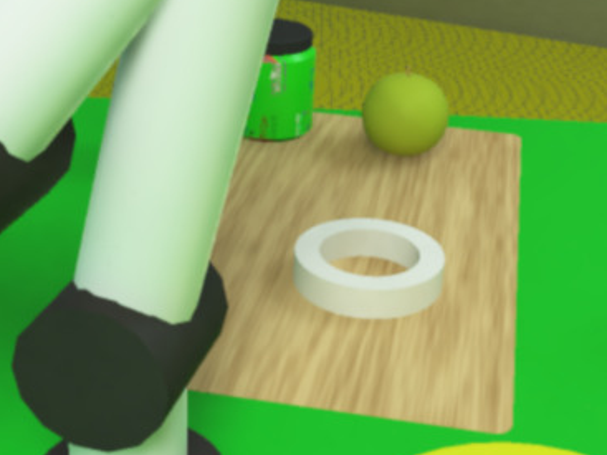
Prompt: Compare the depth of the spot at pixel (263,90) and the spot at pixel (156,389); which is closer to the camera?
Response: spot at pixel (156,389)

Prompt: Could you check if the spot at pixel (171,121) is closer to the camera than 25cm? Answer yes or no.
Response: No

Prompt: Measure the jar located at (283,85) to the spot at pixel (288,123), straight line. Use centimetres. Just the number.
Response: 4.0

Prompt: Could you estimate how far the jar located at (283,85) is from the camera, in centimetres? Just the number.
Response: 103.8

Prompt: Looking at this photo, is the spot at pixel (237,336) farther from the camera than the spot at pixel (275,47)? Answer yes or no.
Response: No

Prompt: Would you say the spot at pixel (288,123) sits under 170cm away from the camera? Answer yes or no.
Response: Yes

